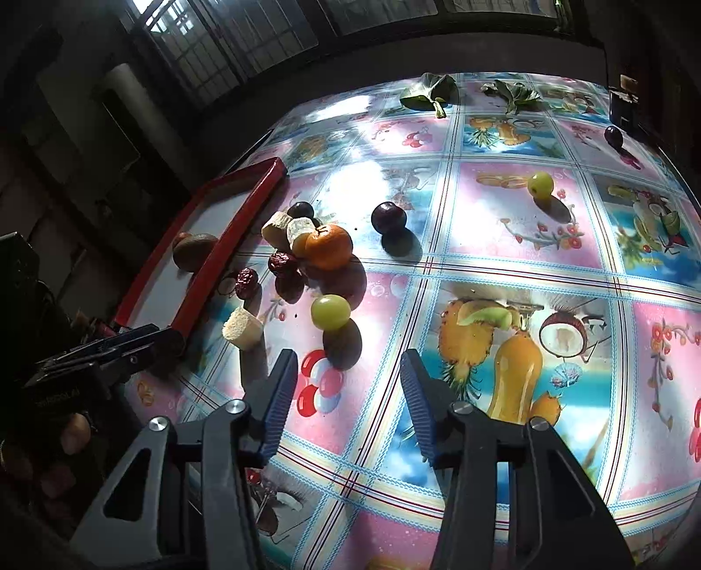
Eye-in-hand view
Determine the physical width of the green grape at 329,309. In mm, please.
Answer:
25 mm.
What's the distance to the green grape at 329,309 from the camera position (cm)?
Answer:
16.6 cm.
